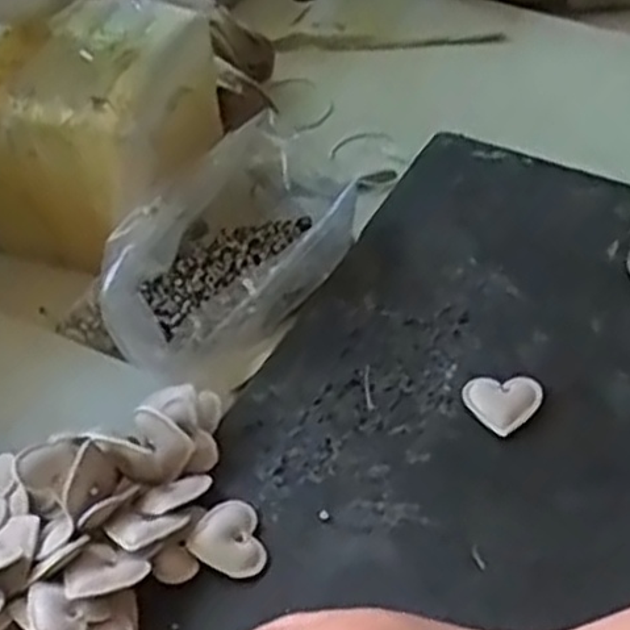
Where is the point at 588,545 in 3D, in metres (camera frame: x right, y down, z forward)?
(0.109, 0.092, 0.384)

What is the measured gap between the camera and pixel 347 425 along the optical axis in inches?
17.17

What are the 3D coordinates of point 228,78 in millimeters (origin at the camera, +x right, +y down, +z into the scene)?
(-51, -139, 572)

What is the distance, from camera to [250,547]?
0.398m

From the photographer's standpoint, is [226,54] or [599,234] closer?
[599,234]

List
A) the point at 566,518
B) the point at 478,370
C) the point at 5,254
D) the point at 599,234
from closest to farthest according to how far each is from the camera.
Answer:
1. the point at 566,518
2. the point at 478,370
3. the point at 599,234
4. the point at 5,254

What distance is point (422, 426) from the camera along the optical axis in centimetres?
43.2

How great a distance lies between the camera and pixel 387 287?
48.6cm

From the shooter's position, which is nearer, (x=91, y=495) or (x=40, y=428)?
(x=91, y=495)

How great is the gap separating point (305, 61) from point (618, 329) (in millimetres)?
302

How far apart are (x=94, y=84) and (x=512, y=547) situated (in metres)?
0.283

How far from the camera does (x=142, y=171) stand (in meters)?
0.485

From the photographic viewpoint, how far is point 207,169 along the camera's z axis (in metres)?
0.488

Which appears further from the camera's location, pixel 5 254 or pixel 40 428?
pixel 5 254

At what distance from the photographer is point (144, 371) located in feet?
1.515

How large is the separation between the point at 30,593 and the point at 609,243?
313 millimetres

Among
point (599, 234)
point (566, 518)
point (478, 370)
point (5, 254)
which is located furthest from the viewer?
point (5, 254)

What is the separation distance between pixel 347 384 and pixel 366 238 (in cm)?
9.3

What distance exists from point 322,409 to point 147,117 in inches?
6.53

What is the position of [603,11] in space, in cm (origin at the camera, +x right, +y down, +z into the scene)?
(21.2, -22.4, 70.8)

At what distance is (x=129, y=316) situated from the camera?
46.2 cm

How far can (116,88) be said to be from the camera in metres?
0.464

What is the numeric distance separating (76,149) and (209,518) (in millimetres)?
187
